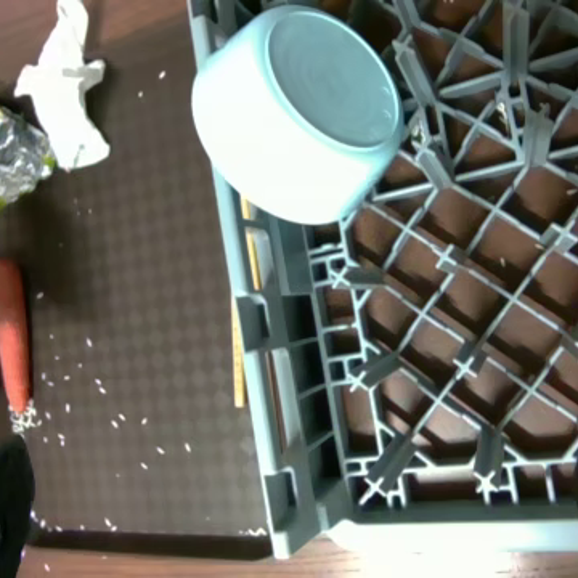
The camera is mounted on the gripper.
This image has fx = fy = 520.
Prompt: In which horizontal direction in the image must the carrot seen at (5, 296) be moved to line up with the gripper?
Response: Right

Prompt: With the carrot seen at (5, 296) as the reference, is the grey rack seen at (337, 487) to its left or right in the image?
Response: Right

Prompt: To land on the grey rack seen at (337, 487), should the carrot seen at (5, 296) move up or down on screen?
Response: Down

